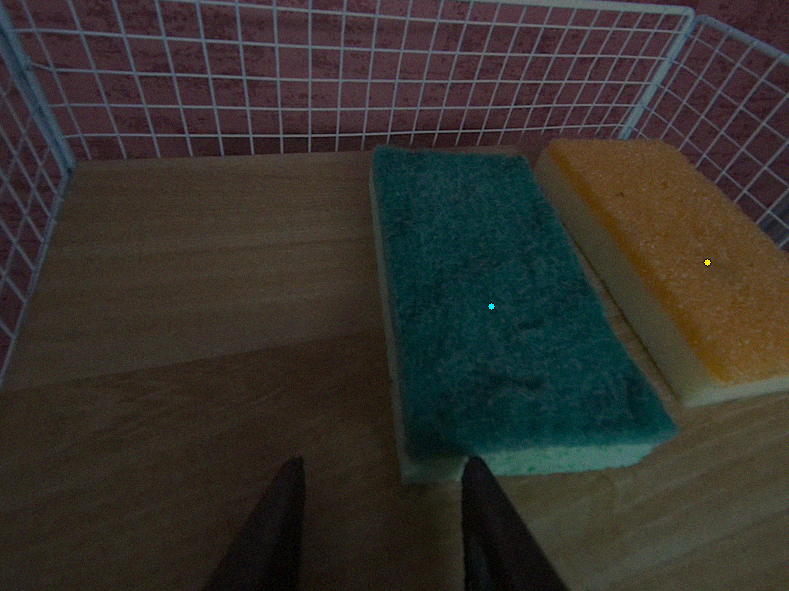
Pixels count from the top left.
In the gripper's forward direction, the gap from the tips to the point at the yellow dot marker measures 6.9 cm.
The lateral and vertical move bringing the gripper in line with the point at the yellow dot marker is 12.3 cm to the right and 1.7 cm up.
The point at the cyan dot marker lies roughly 5.5 cm from the fingertips.
